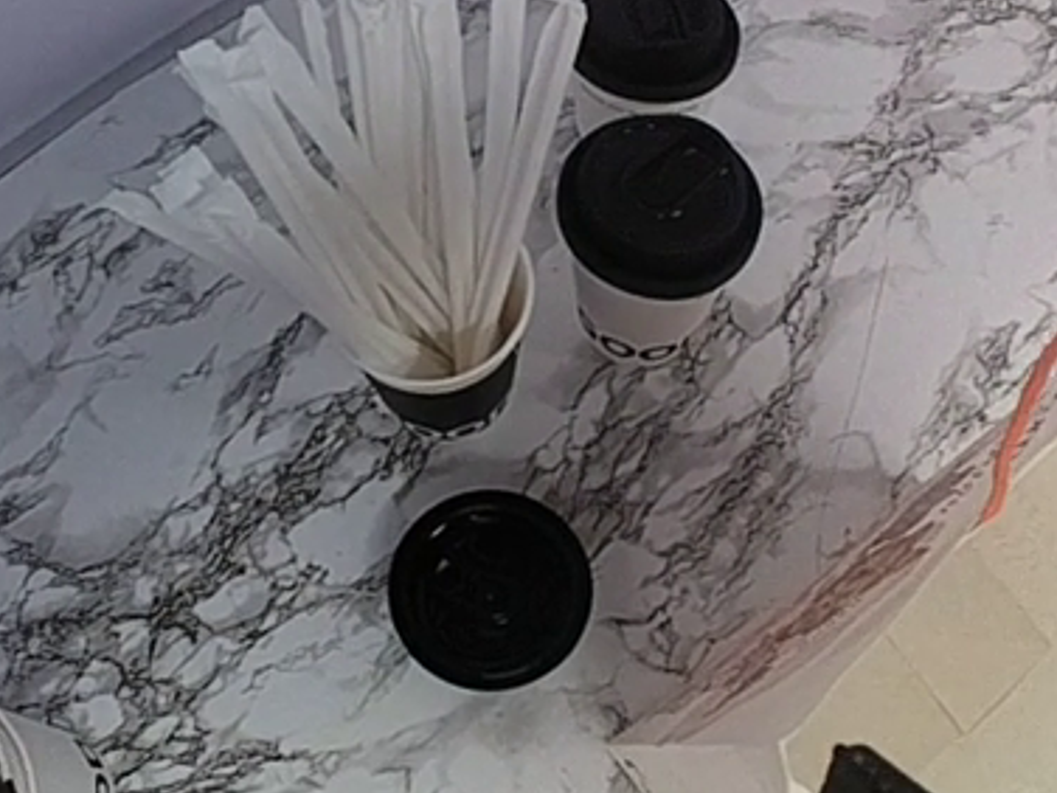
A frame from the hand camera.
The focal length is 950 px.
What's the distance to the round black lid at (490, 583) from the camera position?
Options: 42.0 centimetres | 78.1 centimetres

42.0 centimetres

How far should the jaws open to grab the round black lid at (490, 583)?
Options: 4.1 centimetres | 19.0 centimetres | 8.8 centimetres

8.8 centimetres

